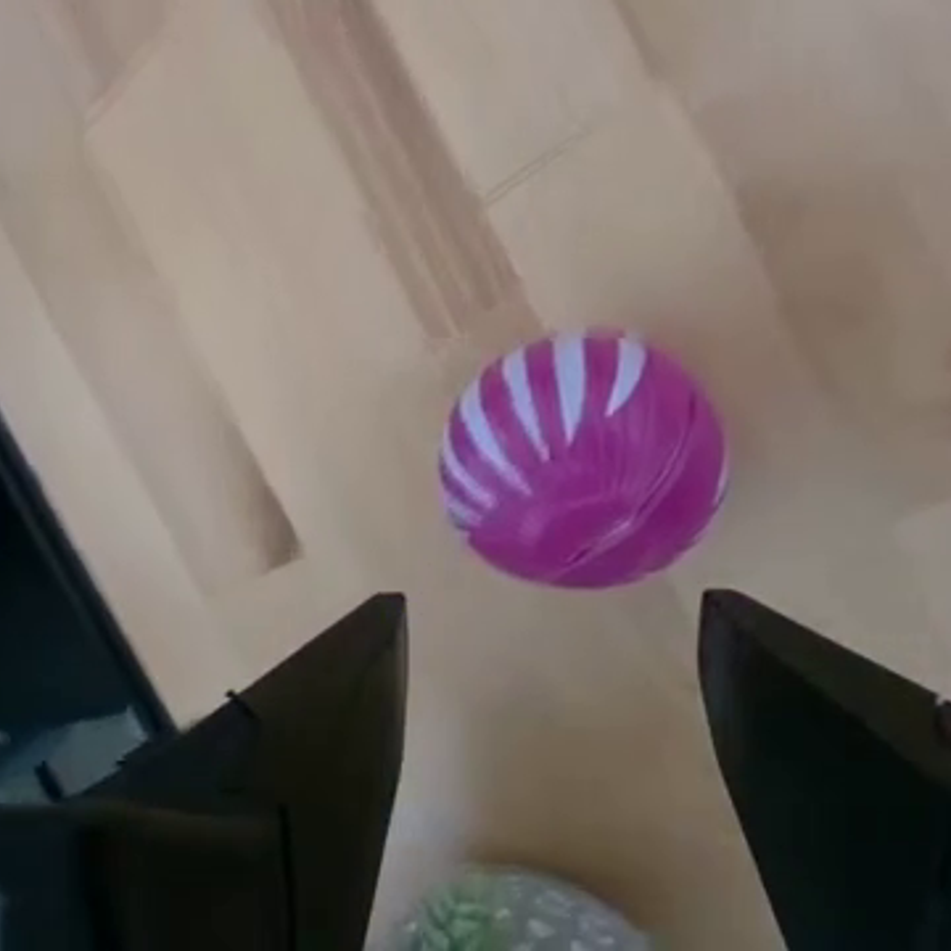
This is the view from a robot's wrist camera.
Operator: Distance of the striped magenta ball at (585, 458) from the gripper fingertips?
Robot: 1.6 inches
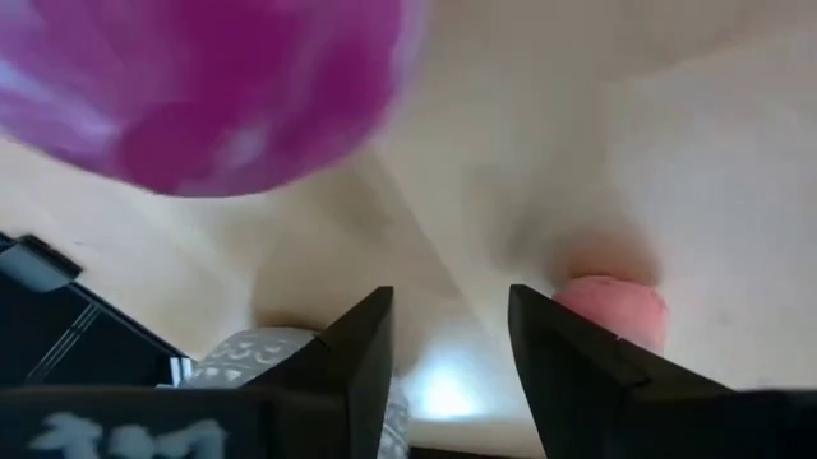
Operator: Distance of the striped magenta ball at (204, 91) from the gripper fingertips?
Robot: 3.3 inches
